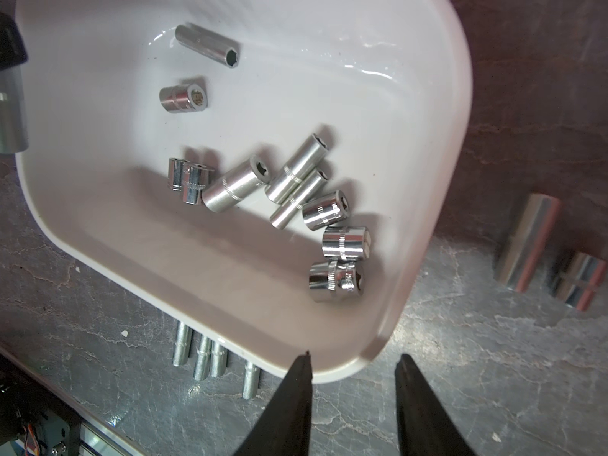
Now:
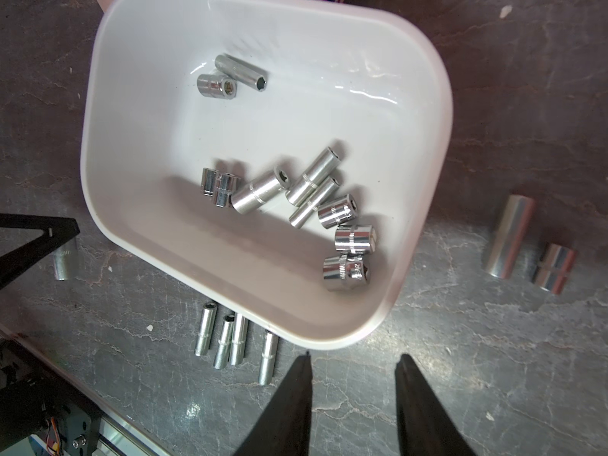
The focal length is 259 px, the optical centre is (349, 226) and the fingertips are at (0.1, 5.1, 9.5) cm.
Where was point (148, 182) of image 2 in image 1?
[107, 175]
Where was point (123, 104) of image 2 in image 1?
[65, 81]
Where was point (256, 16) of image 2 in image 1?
out of view
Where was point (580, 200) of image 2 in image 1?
out of view
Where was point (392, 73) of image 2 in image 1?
[391, 41]
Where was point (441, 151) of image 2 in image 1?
[457, 138]
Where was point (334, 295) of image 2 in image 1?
[322, 306]
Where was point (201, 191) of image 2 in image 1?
[169, 185]
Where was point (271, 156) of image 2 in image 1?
[247, 144]
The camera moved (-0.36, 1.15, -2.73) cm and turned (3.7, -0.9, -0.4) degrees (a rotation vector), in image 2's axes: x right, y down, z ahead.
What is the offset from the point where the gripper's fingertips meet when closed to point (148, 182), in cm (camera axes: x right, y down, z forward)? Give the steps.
Match in image 1: (107, 175)
Lens distortion: small
Without the rotation = (107, 175) rotated by (-3.7, 0.9, 0.4) degrees = (117, 191)
Disparity in x = 117 − 148 = -31 px
Pixels from centre = 117 − 349 = -232 px
Depth = (focal length × move right − pixels from centre × move ahead) / disparity = (259 × (-0.36) − (-232) × (-2.73)) / (-31) = (-93.24 − 633.36) / (-31) = -726.6 / (-31) = 23.4 cm
Right of the camera ≈ -18.3 cm
Down from the camera ≈ -3.7 cm
Offset = (right, down, depth) − fingertips = (-18.3, -3.7, 23.4) − (0.1, 5.1, 9.5) = (-18.4, -8.8, 13.9) cm
Would closing now pinch that exact spot? no
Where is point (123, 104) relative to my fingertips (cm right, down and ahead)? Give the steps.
Match in image 1: (65, 81)
Lens distortion: small
Without the rotation = (65, 81) rotated by (-3.7, 0.9, 0.4) degrees = (84, 103)
Disparity in x = 84 − 123 = -39 px
Pixels from centre = 84 − 349 = -265 px
Depth = (focal length × move right − pixels from centre × move ahead) / disparity = (259 × (-0.36) − (-265) × (-2.73)) / (-39) = (-93.24 − 723.45) / (-39) = -816.69 / (-39) = 20.9 cm
Right of the camera ≈ -18.4 cm
Down from the camera ≈ -9.2 cm
Offset = (right, down, depth) − fingertips = (-18.4, -9.2, 20.9) − (0.1, 5.1, 9.5) = (-18.5, -14.3, 11.4) cm
Would closing now pinch that exact spot? no
